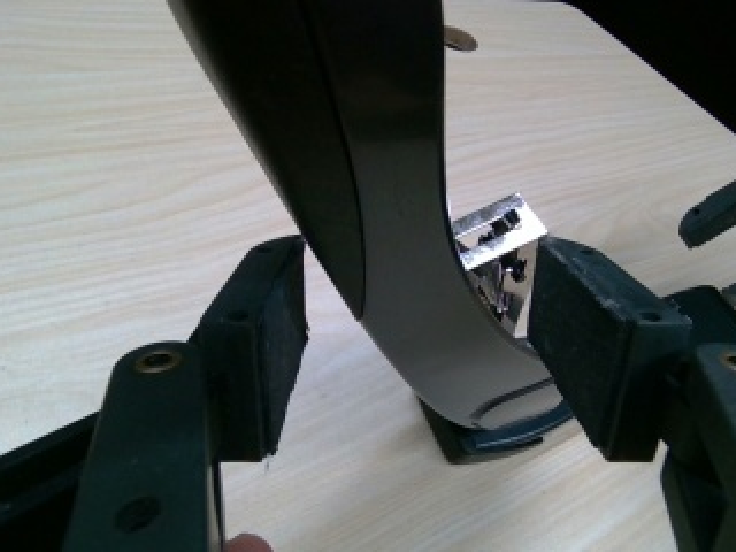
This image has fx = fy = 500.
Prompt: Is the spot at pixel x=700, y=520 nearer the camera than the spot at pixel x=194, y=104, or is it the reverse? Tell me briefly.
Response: the spot at pixel x=700, y=520

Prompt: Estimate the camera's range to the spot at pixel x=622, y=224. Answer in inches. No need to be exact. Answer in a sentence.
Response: Its depth is about 14 inches.

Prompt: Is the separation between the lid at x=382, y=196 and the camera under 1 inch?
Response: No

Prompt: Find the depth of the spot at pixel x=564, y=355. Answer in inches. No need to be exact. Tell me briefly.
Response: Roughly 4 inches.

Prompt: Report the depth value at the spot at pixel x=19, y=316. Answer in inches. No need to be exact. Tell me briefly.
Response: Approximately 9 inches.

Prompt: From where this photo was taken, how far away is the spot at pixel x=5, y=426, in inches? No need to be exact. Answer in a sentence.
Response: It's 8 inches away.

